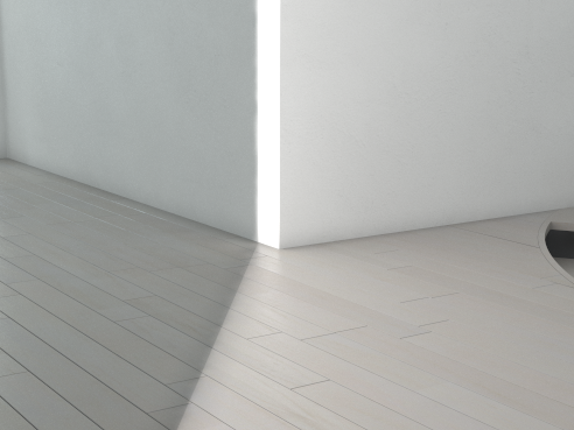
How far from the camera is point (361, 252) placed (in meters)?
4.29

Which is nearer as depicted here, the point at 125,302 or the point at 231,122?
the point at 125,302

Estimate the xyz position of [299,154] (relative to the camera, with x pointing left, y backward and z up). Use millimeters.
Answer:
(-51, -4324, 252)

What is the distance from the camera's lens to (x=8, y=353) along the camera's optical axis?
9.78ft

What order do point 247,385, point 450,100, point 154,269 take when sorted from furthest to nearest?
point 450,100 → point 154,269 → point 247,385

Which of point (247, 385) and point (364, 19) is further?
point (364, 19)

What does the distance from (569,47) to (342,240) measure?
1603 millimetres

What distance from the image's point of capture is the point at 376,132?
4531 millimetres

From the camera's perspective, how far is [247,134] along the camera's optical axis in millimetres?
4453

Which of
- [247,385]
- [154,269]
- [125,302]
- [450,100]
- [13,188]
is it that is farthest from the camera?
[13,188]

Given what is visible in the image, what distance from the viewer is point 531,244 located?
4.46m

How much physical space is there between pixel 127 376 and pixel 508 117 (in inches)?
110

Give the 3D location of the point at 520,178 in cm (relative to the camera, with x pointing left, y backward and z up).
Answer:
(-115, -509, 18)

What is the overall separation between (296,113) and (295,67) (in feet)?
0.62

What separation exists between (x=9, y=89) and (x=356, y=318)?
4.25m

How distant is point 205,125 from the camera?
4.75m

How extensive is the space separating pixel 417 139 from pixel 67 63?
2.36 m

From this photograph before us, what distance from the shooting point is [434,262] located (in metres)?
4.11

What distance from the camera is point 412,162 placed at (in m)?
4.68

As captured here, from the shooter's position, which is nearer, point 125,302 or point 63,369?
point 63,369

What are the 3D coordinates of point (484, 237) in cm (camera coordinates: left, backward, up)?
(-88, -460, -10)

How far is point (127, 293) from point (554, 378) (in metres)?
1.55

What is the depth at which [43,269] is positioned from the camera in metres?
3.97
